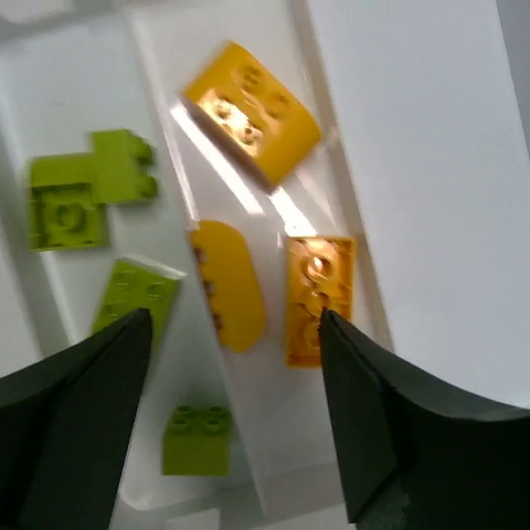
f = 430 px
**Question:** Which side of centre, right or left, is the only one the lime-green brick located at (134, 287) is present in?
**Answer:** left

**Question:** If the camera were pointing due north, would the lime-green lego located at (198, 433) be west or east of the orange lego located at (320, 262)?
**Answer:** west

**Question:** With the least rotation, the arm should get the lime-green brick located at (134, 287) off the edge of the image. Should the camera yaw right or left?
**Answer:** right

